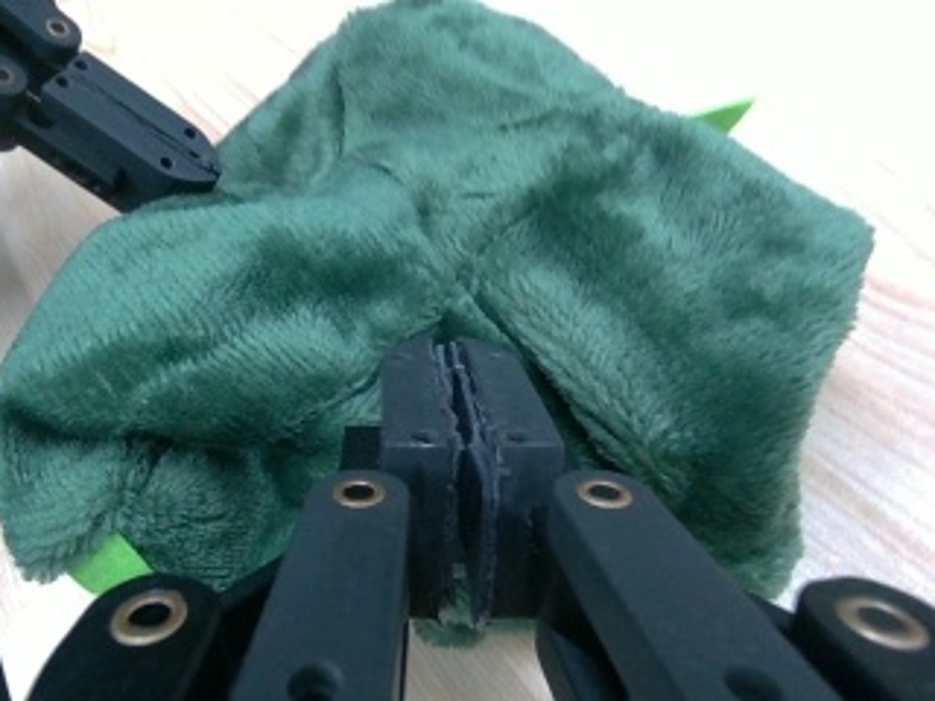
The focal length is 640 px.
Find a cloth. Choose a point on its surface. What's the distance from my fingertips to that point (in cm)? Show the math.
Where the fingertips would meet: at (440, 387), depth ≈ 11.2 cm
Cloth: at (463, 197), depth ≈ 10.9 cm
Ahead = object depth − fingertip depth = 10.9 − 11.2 = -0.3 cm
Right of the fingertips ≈ 0.4 cm
Down from the fingertips ≈ -3.3 cm
Total distance = √(ahead² + right² + down²) = √((-0.3)² + 0.4² + (-3.3)²) = 3.3 cm
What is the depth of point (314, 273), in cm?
9.8
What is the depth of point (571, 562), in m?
0.064
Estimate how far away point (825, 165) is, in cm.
17.7
